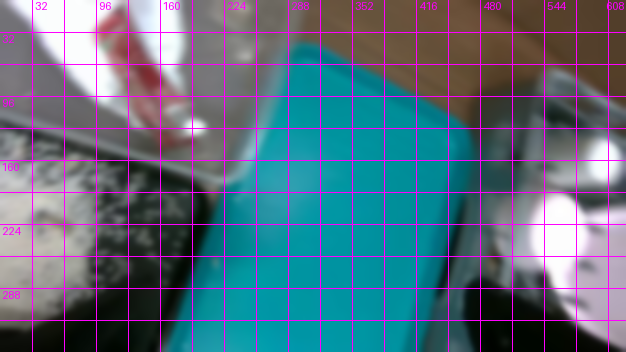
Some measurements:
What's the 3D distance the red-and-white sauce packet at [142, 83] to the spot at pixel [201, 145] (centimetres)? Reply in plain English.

Straight line: 8.2 cm.

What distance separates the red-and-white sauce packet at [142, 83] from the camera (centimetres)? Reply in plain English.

I'd say 28.1 cm.

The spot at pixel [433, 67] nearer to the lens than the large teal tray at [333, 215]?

no

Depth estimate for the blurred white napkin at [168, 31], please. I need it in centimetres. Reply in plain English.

Estimated at 31.8 cm.

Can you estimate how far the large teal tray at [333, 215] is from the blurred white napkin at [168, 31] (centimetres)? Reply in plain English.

~26.8 cm

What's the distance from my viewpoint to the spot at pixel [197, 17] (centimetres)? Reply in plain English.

Depth: 34.0 cm.

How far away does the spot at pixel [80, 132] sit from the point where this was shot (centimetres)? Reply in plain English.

About 30.1 cm from the camera.

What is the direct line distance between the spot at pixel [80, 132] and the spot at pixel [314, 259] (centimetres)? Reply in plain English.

~27.6 cm

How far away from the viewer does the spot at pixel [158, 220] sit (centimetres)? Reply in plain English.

I'd estimate 32.5 cm.

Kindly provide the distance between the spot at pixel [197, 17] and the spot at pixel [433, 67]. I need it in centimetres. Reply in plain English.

I get 32.0 cm.

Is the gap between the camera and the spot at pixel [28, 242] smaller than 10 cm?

no

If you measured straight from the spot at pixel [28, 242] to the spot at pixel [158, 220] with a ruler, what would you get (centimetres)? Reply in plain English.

Just about 10.9 cm.

